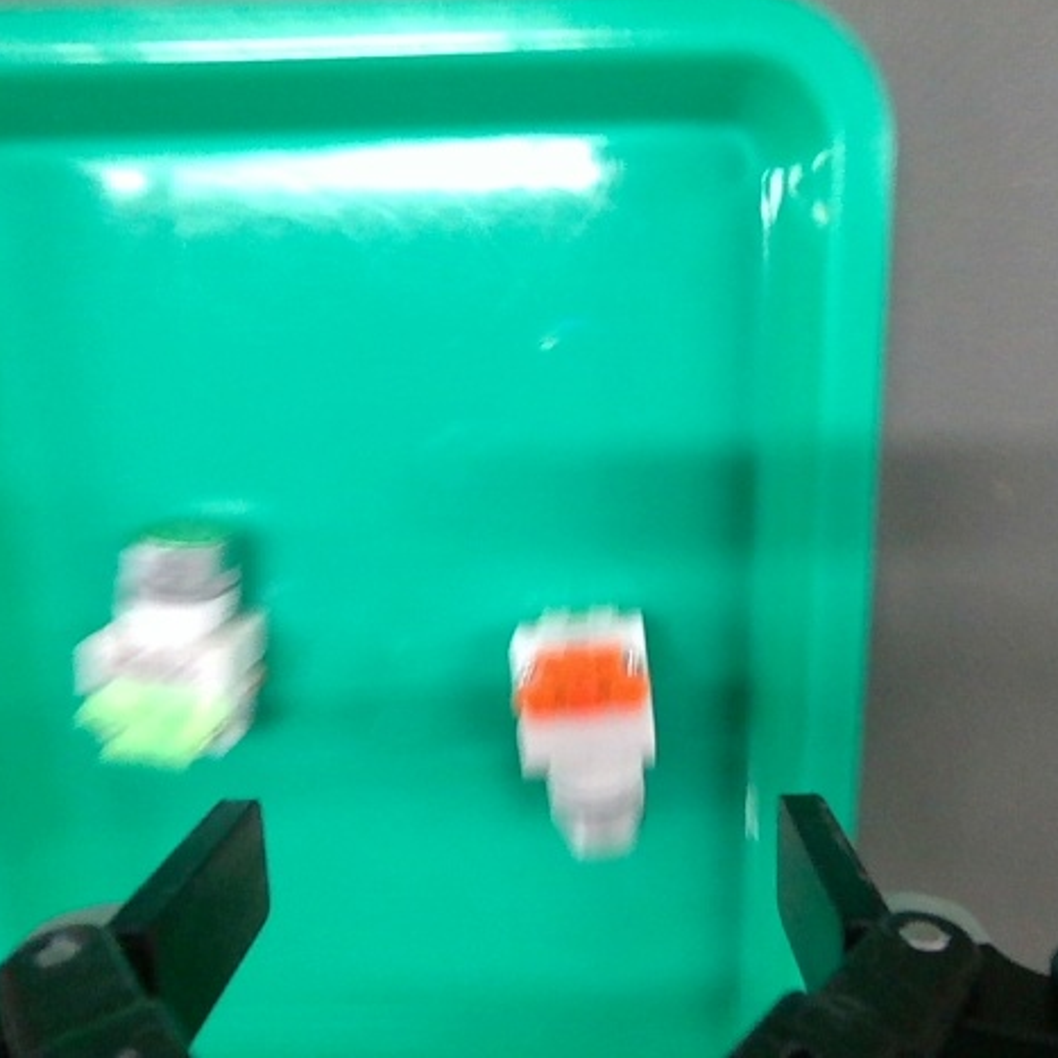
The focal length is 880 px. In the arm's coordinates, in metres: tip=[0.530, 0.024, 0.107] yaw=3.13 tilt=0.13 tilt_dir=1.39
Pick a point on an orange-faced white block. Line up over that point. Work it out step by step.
Orange-faced white block: pixel (585, 719)
Where the gripper would land: (548, 691)
Error right in the picture ≈ 0.010 m
Error up in the picture ≈ -0.008 m
Picture right, in the arm's axes = (cos(yaw), sin(yaw)) = (cos(3.13), sin(3.13)) = (-1.000, 0.012)
Picture up, in the arm's axes = (-sin(yaw), cos(yaw)) = (-0.012, -1.000)
Move = error right · picture right + error up · picture up = 0.010 · (-1.000, 0.012) + (-0.008) · (-0.012, -1.000) = (-0.010, 0.008) m
New position = tip + move = (0.530, 0.024) + (-0.010, 0.008) = (0.520, 0.032) m
Distance to move = √((-0.010)² + 0.008²) = 0.013 m
Lined up before moving (within 0.02 m)? 0.013 < 0.02, so yes
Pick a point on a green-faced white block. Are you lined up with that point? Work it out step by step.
Green-faced white block: pixel (173, 653)
Where the gripper would land: (548, 691)
Error right in the picture ≈ -0.102 m
Error up in the picture ≈ 0.012 m
Picture right, in the arm's axes = (cos(yaw), sin(yaw)) = (cos(3.13), sin(3.13)) = (-1.000, 0.012)
Picture up, in the arm's axes = (-sin(yaw), cos(yaw)) = (-0.012, -1.000)
Move = error right · picture right + error up · picture up = -0.102 · (-1.000, 0.012) + 0.012 · (-0.012, -1.000) = (0.102, -0.013) m
New position = tip + move = (0.530, 0.024) + (0.102, -0.013) = (0.632, 0.011) m
Distance to move = √(0.102² + (-0.013)²) = 0.103 m
Lined up (within 0.02 m)? 0.103 ≥ 0.02, so no
